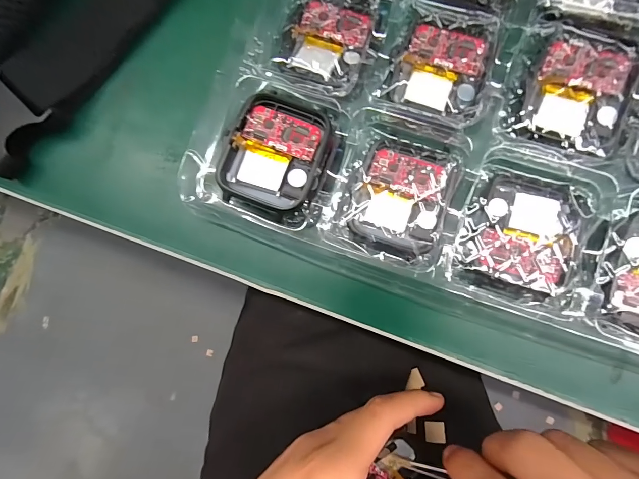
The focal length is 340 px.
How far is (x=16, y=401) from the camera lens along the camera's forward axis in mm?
844

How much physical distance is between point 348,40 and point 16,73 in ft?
0.51

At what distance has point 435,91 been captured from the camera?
142 mm

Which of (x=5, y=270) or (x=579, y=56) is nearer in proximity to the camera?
(x=579, y=56)

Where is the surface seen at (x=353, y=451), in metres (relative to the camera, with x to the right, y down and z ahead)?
(0.017, 0.104, 0.166)

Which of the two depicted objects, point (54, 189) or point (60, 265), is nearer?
point (54, 189)

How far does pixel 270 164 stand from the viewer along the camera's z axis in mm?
135

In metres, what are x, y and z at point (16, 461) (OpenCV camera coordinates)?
(-0.760, 0.557, 0.849)

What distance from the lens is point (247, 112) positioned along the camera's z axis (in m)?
0.13

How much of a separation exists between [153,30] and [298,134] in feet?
0.32

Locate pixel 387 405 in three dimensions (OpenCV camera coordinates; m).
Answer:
(0.037, 0.090, 0.183)

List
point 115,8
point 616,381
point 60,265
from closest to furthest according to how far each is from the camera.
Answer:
point 616,381
point 115,8
point 60,265

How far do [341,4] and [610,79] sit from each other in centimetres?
11.1

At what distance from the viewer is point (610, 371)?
0.421ft

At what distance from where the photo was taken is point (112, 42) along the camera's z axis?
0.16m

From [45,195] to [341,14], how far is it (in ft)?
0.53

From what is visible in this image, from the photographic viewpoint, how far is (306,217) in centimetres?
13.4

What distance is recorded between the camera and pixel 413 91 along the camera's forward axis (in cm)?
14.2

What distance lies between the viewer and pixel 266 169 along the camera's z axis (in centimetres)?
13.5

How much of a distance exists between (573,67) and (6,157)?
0.25 metres

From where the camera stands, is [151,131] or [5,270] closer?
[151,131]

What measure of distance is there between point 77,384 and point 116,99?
3.645 feet

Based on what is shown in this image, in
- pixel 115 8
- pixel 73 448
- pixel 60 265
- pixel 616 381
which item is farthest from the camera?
pixel 60 265
